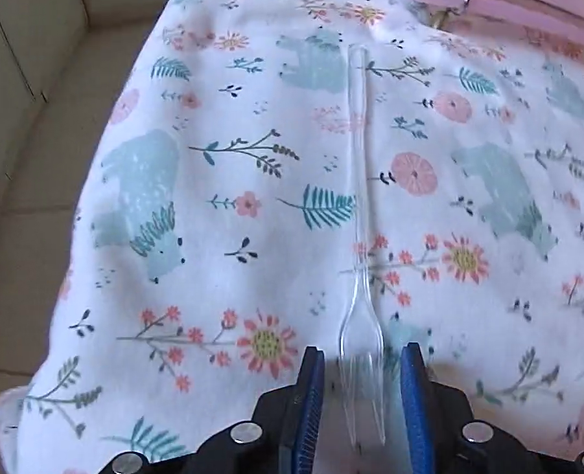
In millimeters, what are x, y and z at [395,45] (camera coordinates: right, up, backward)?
(57, 116, -214)

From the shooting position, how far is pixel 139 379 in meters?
0.112

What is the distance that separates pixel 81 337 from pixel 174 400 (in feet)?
0.125

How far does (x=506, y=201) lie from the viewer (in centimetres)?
16.2

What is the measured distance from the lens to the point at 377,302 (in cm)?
13.7

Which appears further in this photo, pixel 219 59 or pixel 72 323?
pixel 219 59

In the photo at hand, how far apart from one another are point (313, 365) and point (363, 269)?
0.162 ft

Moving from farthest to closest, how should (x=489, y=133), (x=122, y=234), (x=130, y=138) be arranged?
1. (x=489, y=133)
2. (x=130, y=138)
3. (x=122, y=234)

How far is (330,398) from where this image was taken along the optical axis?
0.118 meters

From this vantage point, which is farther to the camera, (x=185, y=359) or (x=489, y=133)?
(x=489, y=133)

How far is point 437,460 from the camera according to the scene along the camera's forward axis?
67 millimetres

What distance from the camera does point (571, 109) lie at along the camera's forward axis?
0.200 metres

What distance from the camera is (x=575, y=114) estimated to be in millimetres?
198

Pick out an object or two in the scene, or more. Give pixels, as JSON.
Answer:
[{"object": "clear plastic fork", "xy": [358, 190]}]

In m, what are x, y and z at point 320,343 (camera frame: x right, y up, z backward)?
(0.009, -0.035, -0.128)

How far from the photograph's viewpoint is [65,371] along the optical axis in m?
0.110

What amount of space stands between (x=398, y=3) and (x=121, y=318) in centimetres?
25.3

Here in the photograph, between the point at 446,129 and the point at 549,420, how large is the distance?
0.141m
